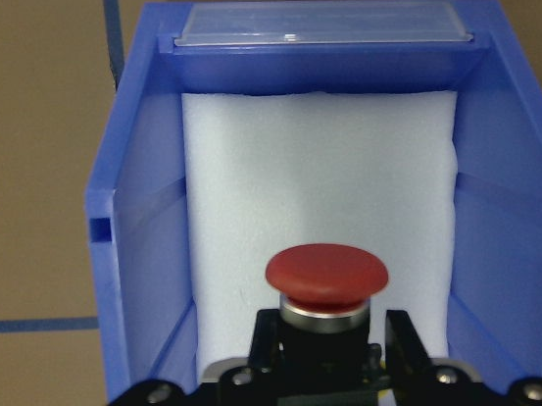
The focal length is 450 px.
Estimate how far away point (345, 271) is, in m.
0.156
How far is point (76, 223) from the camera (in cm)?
32.9
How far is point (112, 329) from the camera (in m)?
0.205
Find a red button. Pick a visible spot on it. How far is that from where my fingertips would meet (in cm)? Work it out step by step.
Where the fingertips would meet: at (338, 335), depth ≈ 16.0 cm
Red button: at (321, 278), depth ≈ 15.0 cm
Ahead = object depth - fingertip depth = 15.0 - 16.0 = -1.0 cm
Right of the fingertips ≈ -0.6 cm
Down from the fingertips ≈ -2.3 cm
Distance = √(ahead² + right² + down²) = √((-1.0)² + (-0.6)² + (-2.3)²) = 2.6 cm
